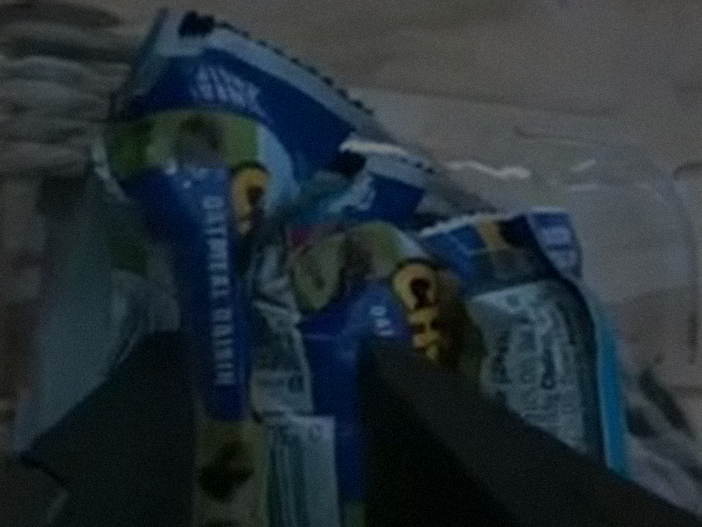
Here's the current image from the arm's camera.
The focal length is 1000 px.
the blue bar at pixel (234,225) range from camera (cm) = 12
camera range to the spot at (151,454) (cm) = 8
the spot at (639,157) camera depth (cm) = 20
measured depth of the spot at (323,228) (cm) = 14
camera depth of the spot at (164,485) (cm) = 8
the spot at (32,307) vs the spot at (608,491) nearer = spot at (608,491)
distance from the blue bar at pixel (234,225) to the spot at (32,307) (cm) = 5
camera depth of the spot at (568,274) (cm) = 16
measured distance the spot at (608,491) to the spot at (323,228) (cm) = 7
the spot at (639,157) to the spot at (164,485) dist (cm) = 15
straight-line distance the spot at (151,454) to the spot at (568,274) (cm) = 10
